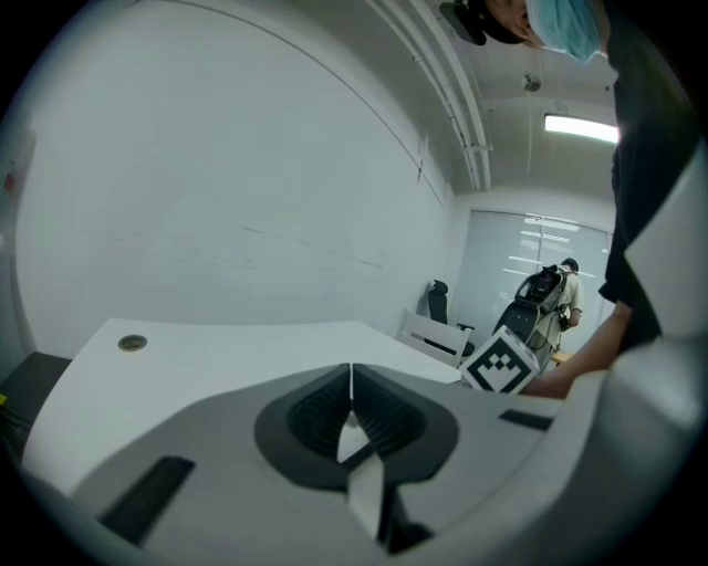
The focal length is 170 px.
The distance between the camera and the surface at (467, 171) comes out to two hundred twenty centimetres.
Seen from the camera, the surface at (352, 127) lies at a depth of eighty centimetres.
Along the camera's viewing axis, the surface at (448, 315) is two hundred twenty-five centimetres out.
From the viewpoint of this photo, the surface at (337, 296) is one hundred one centimetres away.
